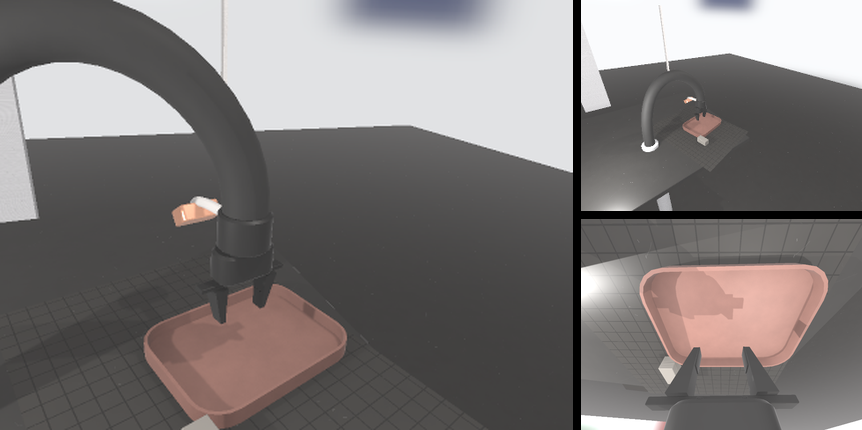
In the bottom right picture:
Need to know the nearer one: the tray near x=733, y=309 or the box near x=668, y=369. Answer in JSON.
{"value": "tray"}
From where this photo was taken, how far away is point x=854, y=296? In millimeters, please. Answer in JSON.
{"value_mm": 872}
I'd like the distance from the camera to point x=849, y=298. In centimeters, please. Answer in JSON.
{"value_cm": 15.8}
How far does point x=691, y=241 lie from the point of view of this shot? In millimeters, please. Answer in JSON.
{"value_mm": 121}
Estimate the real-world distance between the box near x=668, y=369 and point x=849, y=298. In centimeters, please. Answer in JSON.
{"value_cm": 33.7}
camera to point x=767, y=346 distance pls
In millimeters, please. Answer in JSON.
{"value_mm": 216}
